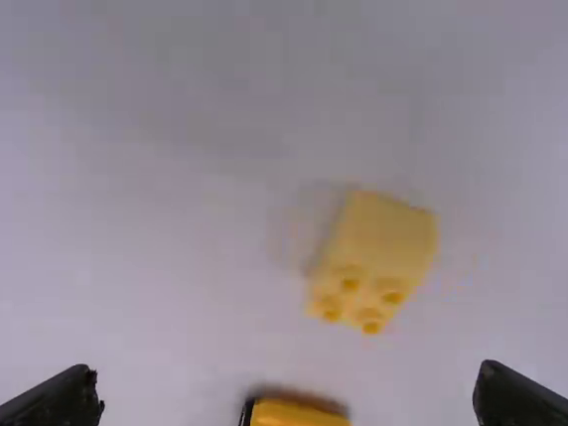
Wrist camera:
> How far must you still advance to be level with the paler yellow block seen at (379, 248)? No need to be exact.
About 0.04 m along the axis.
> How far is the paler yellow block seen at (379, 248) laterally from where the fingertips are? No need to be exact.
0.03 m right to line up with the paler yellow block seen at (379, 248).
